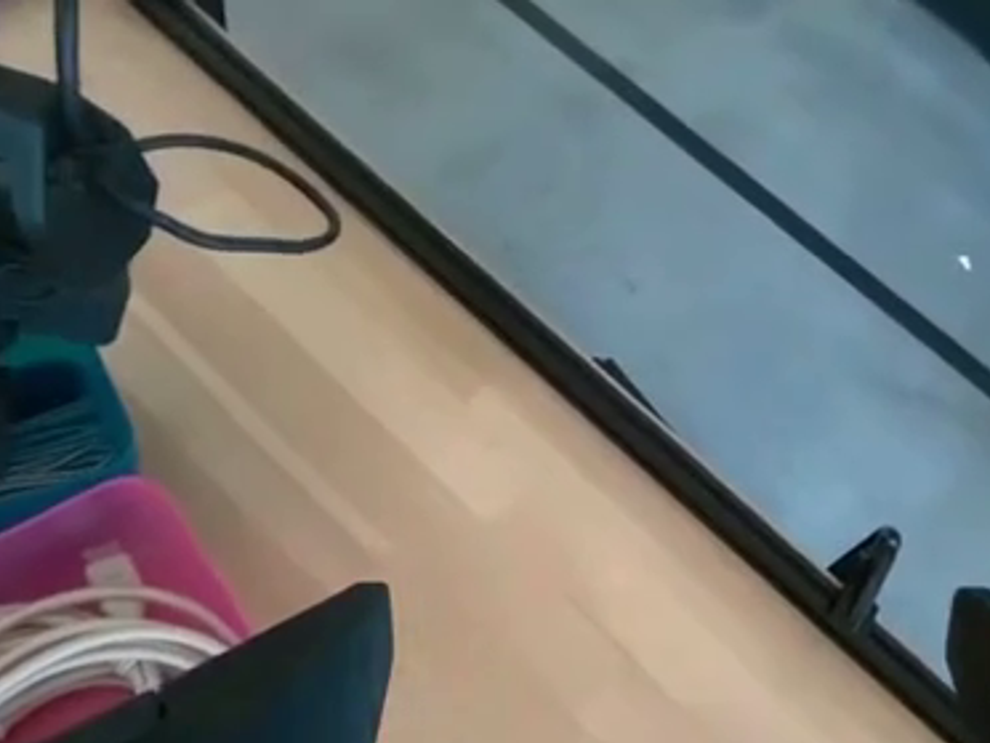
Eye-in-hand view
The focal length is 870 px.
distance from fingertips to the pink bin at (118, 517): 0.382 m.
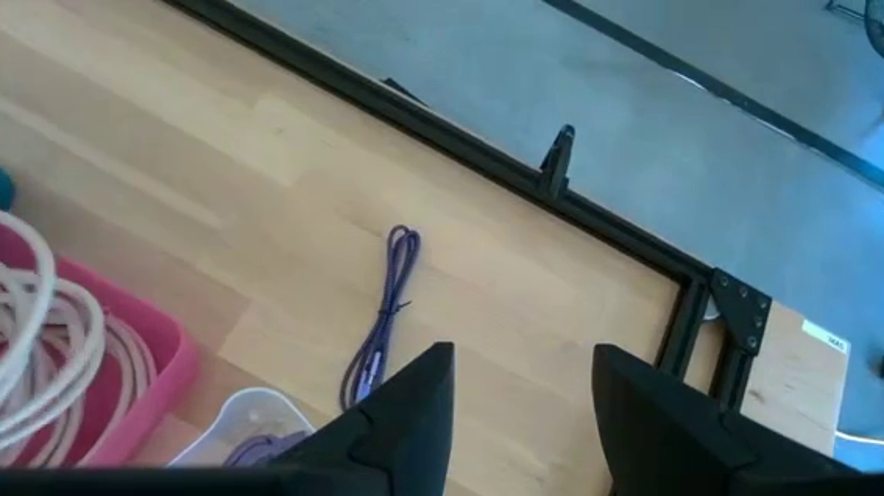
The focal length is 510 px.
distance from fingertips to the pink bin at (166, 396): 0.314 m.
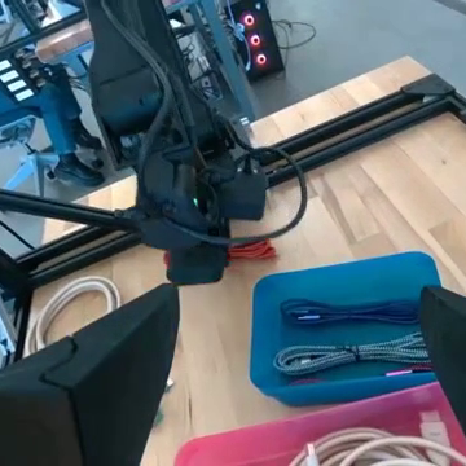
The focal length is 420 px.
distance from fingertips to the pink bin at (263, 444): 0.307 m.
